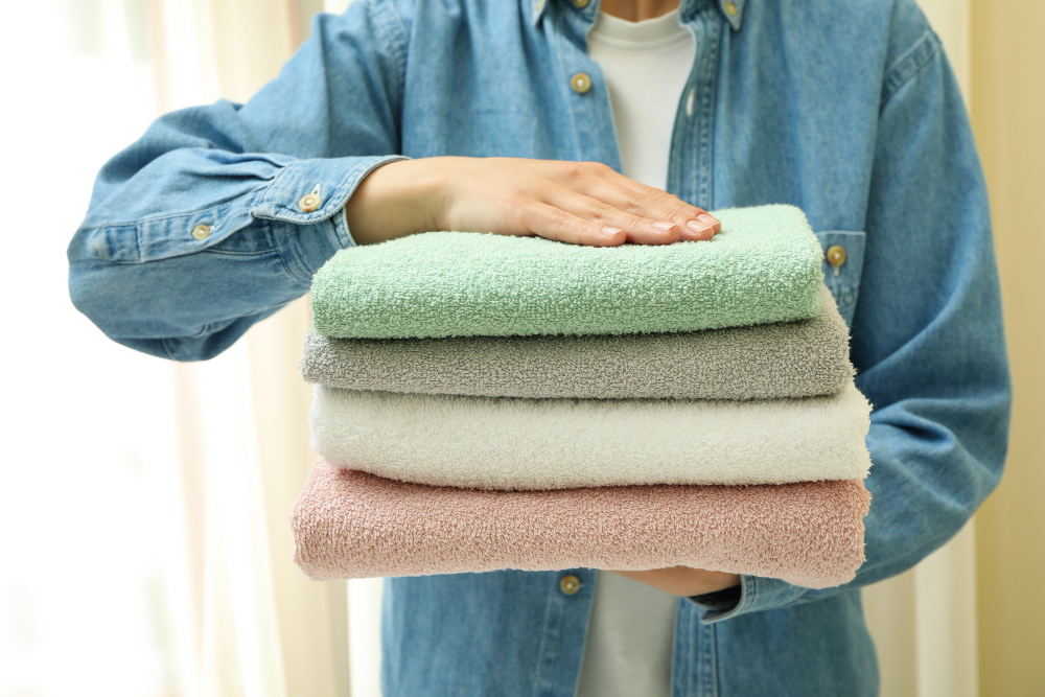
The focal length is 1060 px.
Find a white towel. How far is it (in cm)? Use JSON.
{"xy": [590, 440], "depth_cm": 66.4}
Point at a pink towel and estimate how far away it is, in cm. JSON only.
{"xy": [576, 529], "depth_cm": 67.1}
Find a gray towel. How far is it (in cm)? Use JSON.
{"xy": [598, 364], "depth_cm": 65.0}
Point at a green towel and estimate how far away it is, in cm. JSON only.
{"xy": [575, 284], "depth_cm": 62.0}
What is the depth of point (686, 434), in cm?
65.2
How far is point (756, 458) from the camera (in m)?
0.64
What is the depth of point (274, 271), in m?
0.82
